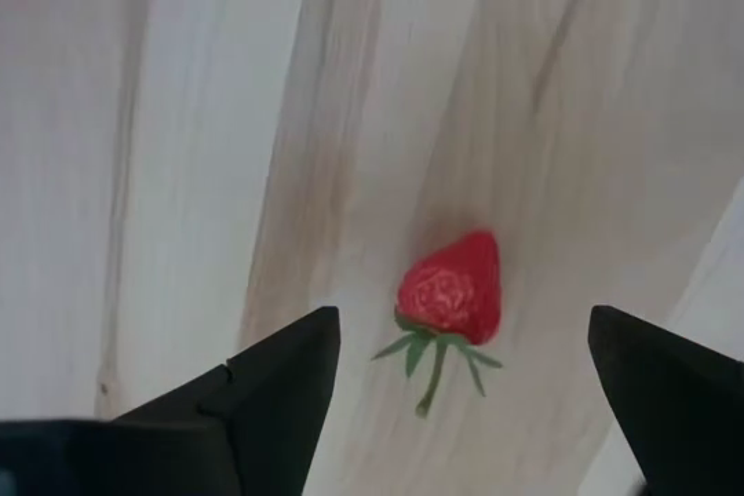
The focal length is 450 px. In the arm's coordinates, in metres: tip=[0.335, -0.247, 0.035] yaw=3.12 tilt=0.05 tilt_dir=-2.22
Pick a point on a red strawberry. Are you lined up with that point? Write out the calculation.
Red strawberry: at (452, 284)
Where the gripper would land: (464, 309)
Error right in the picture ~ -0.003 m
Error up in the picture ~ 0.006 m
Picture right, in the arm's axes = (cos(yaw), sin(yaw)) = (cos(3.12), sin(3.12)) = (-1.000, 0.022)
Picture up, in the arm's axes = (-sin(yaw), cos(yaw)) = (-0.022, -1.000)
Move = error right * picture right + error up * picture up = -0.003 * (-1.000, 0.022) + 0.006 * (-0.022, -1.000) = (0.003, -0.006) m
New position = tip + move = (0.335, -0.247) + (0.003, -0.006) = (0.338, -0.253) m
Distance to move = sqrt(0.003**2 + (-0.006)**2) = 0.007 m
Lined up (within 0.02 m)? 0.007 < 0.02, so yes
